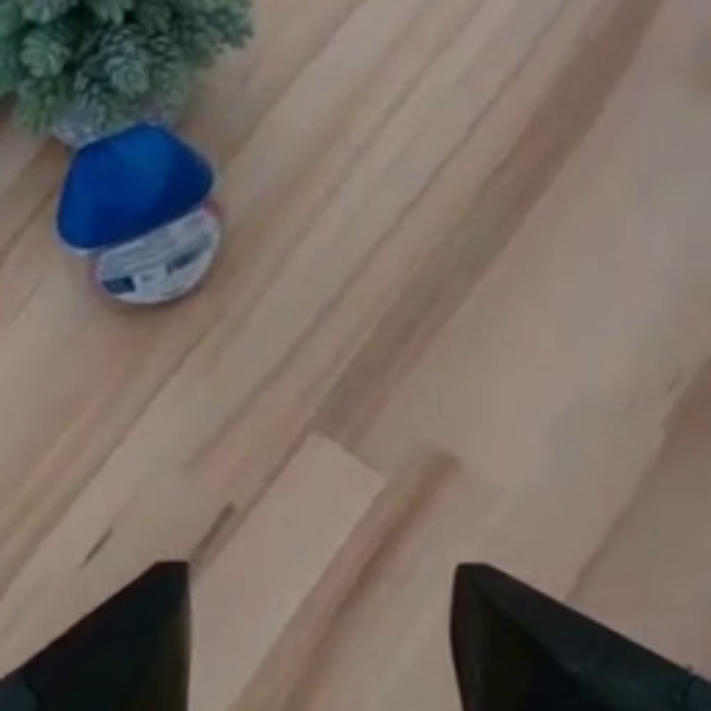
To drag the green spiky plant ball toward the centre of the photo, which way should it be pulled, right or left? right
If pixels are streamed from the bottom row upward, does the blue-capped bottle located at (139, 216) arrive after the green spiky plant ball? no
